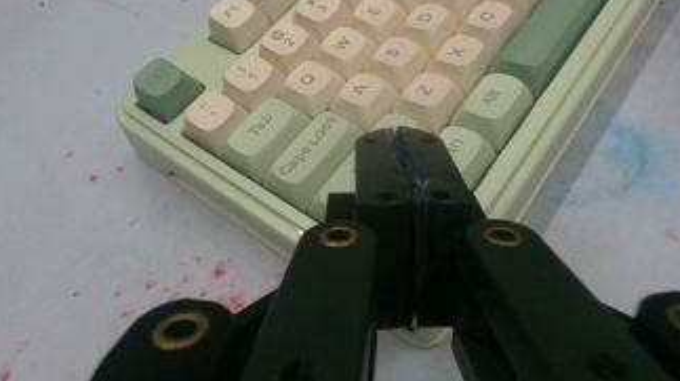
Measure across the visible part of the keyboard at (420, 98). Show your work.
Physical size: about 16.6 cm
Edge pixels: (125, 98), (594, 98)
Size in the image = 594 - 125 = 469 px
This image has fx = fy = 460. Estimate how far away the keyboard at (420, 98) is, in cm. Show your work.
Distance = focal length * physical size / size in the image = 460 * 16.6 / 469 = 16.3 cm
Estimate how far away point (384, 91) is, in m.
0.145
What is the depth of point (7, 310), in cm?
16.7
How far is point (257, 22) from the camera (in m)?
0.172
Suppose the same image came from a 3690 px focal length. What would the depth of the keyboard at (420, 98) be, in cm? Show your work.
Distance = focal length * physical size / size in the image = 3690 * 16.6 / 469 = 130.6 cm
